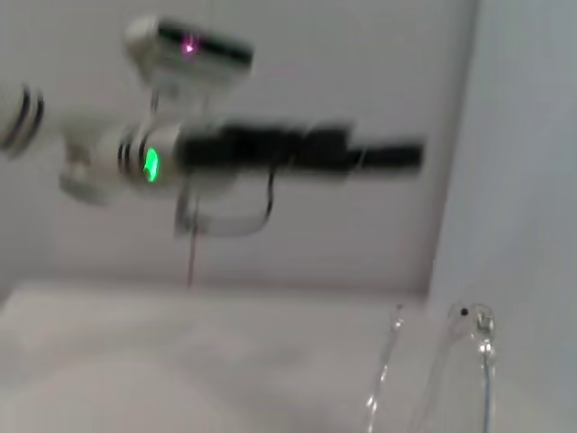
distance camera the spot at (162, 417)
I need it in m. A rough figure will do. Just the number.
0.50
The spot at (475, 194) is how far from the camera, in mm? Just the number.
735
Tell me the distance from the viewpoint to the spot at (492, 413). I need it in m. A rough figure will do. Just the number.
0.61
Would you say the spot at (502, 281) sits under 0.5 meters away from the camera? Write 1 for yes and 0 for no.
0
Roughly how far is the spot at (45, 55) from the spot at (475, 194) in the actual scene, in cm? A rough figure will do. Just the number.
57
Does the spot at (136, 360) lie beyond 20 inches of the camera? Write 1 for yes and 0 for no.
1
